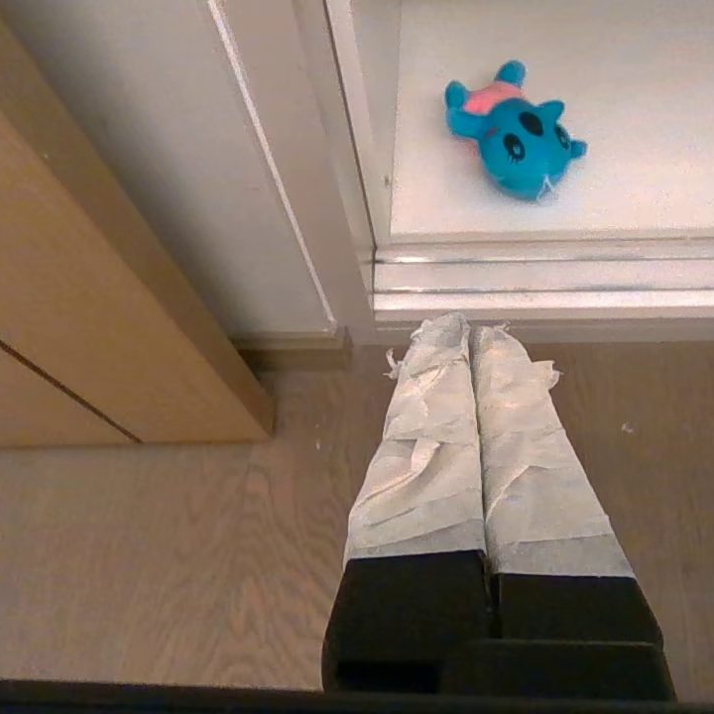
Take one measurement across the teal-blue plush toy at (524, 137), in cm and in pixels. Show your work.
Real size ~ 13.9 cm
Opposite edges: (482, 88), (560, 179)
Size in pixels = sqrt((560 - 482)**2 + (179 - 88)**2) = 120 px
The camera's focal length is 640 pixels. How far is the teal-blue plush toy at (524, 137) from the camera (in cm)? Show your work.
Distance = focal length * real size / size in pixels = 640 * 13.9 / 120 = 74.1 cm
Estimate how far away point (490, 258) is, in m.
0.729
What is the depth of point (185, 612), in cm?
65.7
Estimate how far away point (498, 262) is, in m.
0.726
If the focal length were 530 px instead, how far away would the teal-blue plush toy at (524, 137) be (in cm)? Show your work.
Distance = focal length * real size / size in pixels = 530 * 13.9 / 120 = 61.4 cm
